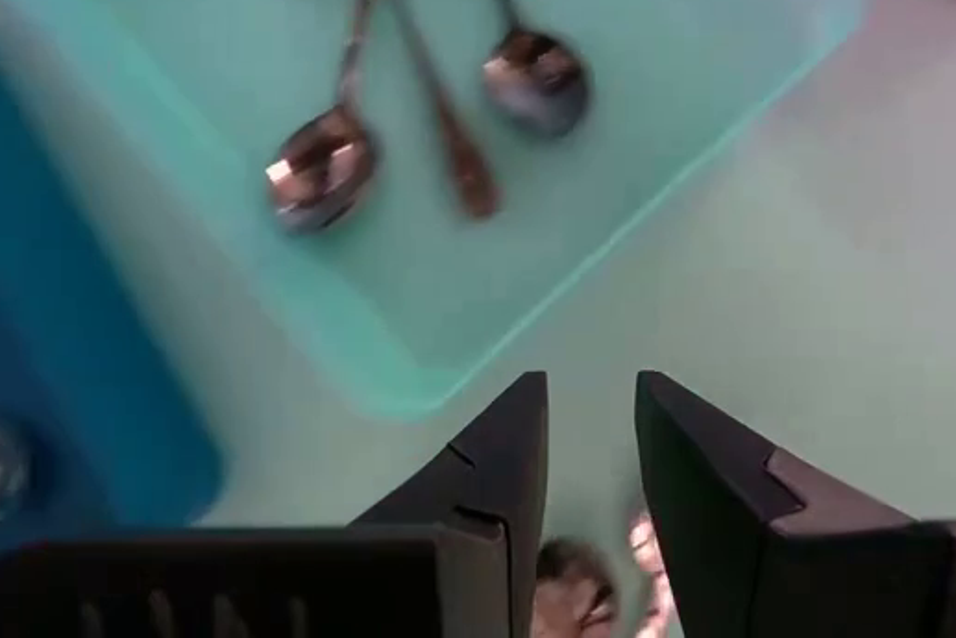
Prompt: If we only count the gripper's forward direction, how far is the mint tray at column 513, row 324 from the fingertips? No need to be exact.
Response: 4 inches

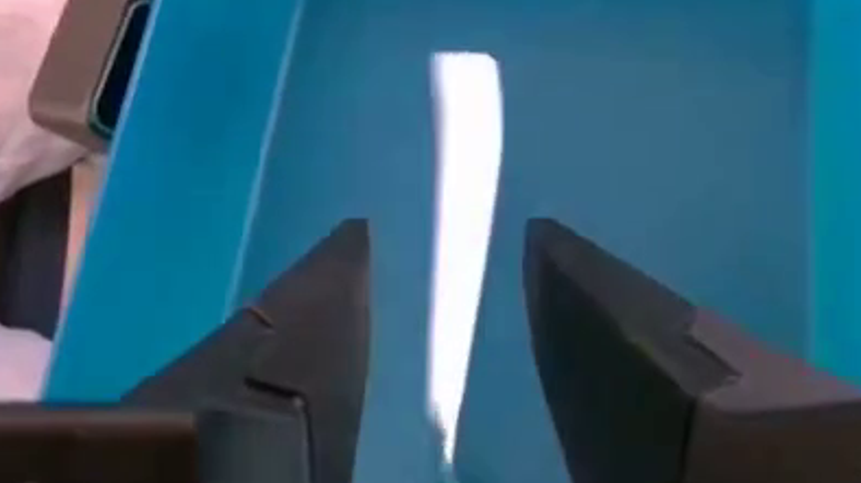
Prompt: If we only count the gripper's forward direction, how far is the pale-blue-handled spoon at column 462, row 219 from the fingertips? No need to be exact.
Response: 4 inches

